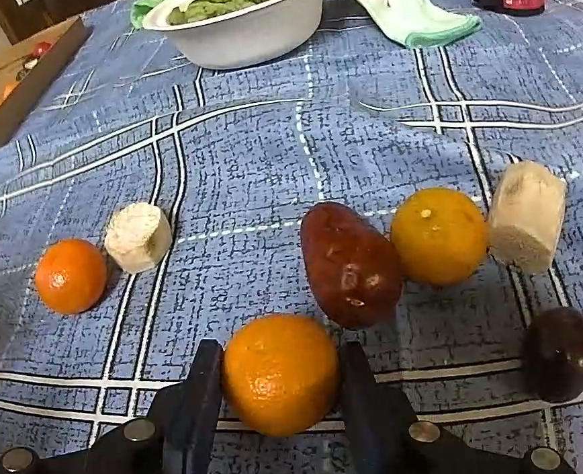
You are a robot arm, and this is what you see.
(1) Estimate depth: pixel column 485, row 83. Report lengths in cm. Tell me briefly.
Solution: It's 20.3 centimetres away.
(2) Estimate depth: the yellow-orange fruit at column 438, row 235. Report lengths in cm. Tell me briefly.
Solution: It's 12.1 centimetres away.
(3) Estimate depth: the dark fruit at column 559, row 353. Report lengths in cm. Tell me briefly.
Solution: It's 9.2 centimetres away.
